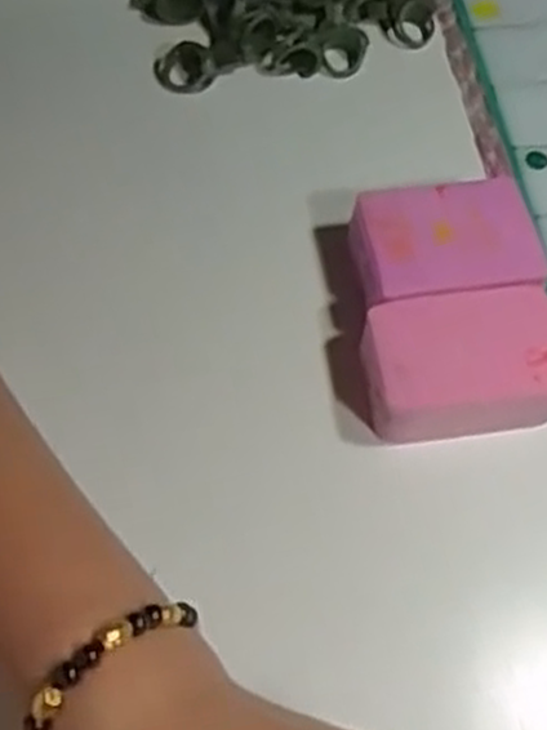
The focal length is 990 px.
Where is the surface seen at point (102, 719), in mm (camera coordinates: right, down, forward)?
(-39, 80, 245)

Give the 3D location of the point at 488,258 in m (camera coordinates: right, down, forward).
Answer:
(0.082, -0.041, 0.373)

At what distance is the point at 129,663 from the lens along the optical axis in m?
0.252

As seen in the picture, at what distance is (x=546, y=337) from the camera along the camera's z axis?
36.2cm

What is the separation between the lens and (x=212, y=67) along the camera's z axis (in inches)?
17.08

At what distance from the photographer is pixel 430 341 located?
1.193ft

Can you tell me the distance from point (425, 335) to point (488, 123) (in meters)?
0.131

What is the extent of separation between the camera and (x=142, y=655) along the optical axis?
255 mm

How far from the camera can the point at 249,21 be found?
0.444 m

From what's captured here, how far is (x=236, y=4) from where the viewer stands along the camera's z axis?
1.450 ft

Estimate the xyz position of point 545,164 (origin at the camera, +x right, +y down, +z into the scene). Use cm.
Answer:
(12.0, -8.8, 42.7)

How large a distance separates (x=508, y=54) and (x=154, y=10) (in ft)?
0.562

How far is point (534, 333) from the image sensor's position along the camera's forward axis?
0.362 meters

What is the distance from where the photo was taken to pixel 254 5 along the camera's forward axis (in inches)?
17.39
